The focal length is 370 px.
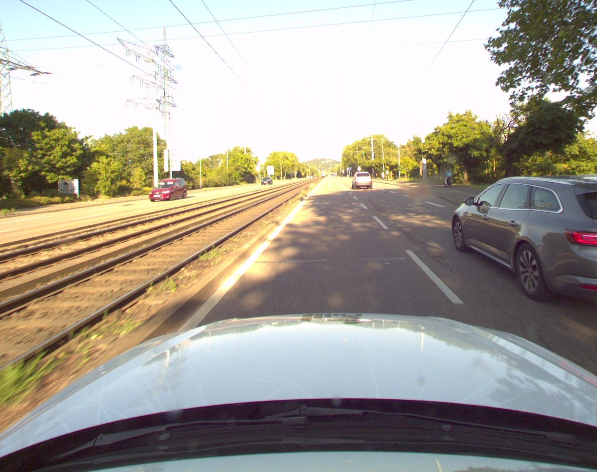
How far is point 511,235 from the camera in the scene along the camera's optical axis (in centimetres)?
476

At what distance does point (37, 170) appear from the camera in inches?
1322

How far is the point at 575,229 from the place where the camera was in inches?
138

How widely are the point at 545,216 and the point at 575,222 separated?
1.63 feet

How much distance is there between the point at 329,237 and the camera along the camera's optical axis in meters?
9.41

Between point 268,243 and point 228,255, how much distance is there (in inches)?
53.3

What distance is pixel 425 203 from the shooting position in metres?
17.8

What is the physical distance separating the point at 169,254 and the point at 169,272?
65.2 inches

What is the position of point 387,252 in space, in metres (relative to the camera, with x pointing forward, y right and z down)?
(7.41, 1.78, 0.31)

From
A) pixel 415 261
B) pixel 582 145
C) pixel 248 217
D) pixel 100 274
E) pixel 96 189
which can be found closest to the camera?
pixel 415 261

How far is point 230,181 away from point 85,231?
6883 centimetres

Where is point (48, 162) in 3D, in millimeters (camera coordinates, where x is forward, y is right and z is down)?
(34107, -21955, -6550)

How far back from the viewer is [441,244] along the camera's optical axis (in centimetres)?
795

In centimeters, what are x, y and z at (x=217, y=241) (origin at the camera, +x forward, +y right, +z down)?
(1013, -209, 10)

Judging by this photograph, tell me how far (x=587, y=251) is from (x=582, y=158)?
1291 inches

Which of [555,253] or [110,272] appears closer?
[555,253]

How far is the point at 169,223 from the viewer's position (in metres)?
15.6

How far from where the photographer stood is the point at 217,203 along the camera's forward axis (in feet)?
85.8

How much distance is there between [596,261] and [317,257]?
4546 mm

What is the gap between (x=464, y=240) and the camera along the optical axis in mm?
6727

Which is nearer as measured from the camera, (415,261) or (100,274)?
(415,261)

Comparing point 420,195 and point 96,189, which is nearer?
point 420,195

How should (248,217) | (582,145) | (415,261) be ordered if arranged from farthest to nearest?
(582,145), (248,217), (415,261)
